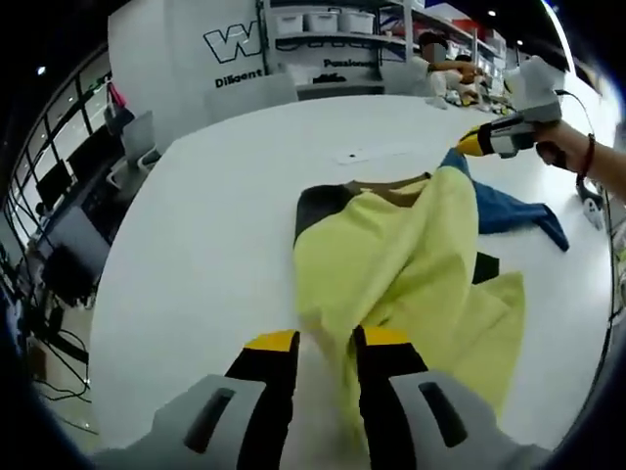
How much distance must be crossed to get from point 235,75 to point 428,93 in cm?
194.6

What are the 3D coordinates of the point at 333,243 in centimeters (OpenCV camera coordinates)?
(1.4, 0.8, 19.3)

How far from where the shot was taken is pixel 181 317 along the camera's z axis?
160 mm

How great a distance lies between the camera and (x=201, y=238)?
231 mm

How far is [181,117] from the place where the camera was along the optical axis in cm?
164.7

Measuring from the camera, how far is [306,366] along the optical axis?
0.430ft

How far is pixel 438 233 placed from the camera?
0.433 ft

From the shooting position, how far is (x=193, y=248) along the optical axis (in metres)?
0.22

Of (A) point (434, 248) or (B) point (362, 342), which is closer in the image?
(B) point (362, 342)

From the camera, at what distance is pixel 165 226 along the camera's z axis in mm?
256

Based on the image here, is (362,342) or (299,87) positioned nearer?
(362,342)

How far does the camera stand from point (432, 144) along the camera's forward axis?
0.38 m

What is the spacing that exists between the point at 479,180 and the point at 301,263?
1.114ft

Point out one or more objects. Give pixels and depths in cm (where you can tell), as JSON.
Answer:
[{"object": "white table", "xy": [195, 244], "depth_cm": 22.5}, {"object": "dark grey sleeve", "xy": [314, 206], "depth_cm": 22.7}, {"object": "brown collar", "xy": [391, 192], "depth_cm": 25.1}, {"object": "yellow shirt", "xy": [411, 255], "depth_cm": 13.4}, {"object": "blue sleeve", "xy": [514, 211]}, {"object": "seated person", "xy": [440, 59]}]

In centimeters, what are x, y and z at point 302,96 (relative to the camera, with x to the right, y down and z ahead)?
(-16.6, -150.9, 190.1)

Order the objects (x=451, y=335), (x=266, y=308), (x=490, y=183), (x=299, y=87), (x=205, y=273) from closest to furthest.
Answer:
(x=451, y=335) < (x=266, y=308) < (x=205, y=273) < (x=490, y=183) < (x=299, y=87)

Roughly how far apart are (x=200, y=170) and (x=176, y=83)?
2.15m

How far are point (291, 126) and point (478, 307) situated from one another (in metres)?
0.53
